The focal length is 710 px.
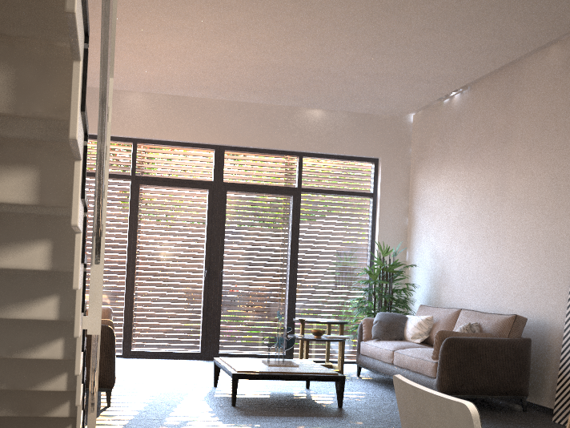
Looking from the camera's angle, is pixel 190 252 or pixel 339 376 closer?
pixel 339 376

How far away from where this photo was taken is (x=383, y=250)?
10.0 meters

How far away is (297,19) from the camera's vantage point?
6.39 m

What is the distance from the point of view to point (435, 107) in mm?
9632

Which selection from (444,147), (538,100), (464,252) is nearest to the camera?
(538,100)

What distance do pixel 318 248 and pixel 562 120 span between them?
3.95 metres

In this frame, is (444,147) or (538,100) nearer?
(538,100)

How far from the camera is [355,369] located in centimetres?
925

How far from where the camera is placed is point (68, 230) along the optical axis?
2111 millimetres

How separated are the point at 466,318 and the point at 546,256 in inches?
41.5

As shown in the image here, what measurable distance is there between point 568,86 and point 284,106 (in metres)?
3.95

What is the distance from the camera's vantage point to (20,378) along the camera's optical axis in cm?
286

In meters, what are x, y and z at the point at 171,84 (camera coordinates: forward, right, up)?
(8.63, -1.37, 1.56)

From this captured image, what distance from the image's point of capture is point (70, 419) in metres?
3.44

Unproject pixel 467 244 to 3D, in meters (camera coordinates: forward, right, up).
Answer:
(8.49, 2.14, -0.37)

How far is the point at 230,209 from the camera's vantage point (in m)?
9.72

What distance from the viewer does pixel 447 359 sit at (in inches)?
257

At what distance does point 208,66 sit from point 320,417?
403 cm

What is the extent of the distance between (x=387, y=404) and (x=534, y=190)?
102 inches

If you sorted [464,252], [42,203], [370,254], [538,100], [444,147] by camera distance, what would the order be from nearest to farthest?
[42,203]
[538,100]
[464,252]
[444,147]
[370,254]

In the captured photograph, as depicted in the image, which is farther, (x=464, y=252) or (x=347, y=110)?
(x=347, y=110)

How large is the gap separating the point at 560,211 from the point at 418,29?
2.16 meters

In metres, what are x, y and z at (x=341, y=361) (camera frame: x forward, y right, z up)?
(8.73, 0.70, -1.82)
